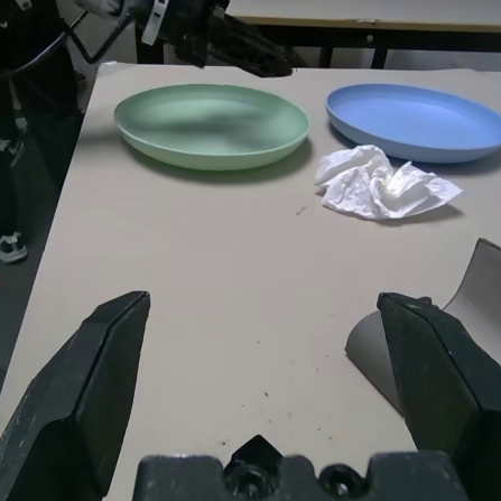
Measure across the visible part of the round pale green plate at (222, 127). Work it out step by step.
Physical size ≈ 18.3 cm
Edges: (119, 127), (308, 127)
Size in pixels = 308 - 119 = 189 px
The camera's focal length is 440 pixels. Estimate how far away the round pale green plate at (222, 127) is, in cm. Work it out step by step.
Distance from the camera = focal length × physical size / size in pixels = 440 × 18.3 / 189 = 42.6 cm
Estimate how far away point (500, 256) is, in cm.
22.5
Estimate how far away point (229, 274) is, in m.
0.274
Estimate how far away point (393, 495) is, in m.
0.056
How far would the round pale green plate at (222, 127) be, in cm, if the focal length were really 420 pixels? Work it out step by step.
Distance from the camera = focal length × physical size / size in pixels = 420 × 18.3 / 189 = 40.7 cm
